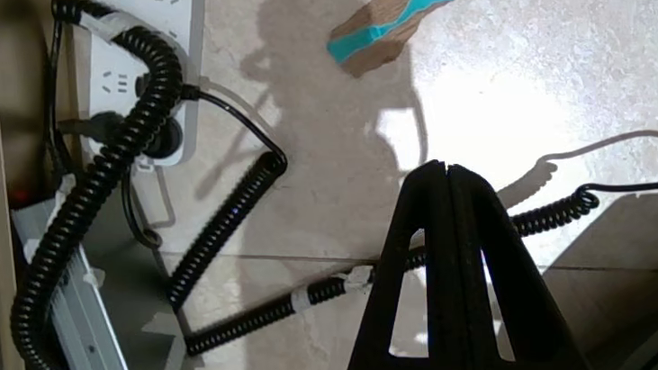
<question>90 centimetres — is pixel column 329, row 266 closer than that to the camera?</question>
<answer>Yes</answer>
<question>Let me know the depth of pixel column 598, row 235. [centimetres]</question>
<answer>~56.3 centimetres</answer>
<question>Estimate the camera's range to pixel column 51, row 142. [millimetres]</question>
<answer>~567 millimetres</answer>
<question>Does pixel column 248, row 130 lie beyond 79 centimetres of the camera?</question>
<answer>No</answer>
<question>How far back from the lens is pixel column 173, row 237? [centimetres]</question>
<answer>~61.5 centimetres</answer>
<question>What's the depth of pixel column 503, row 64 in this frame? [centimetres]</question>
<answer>~54.7 centimetres</answer>
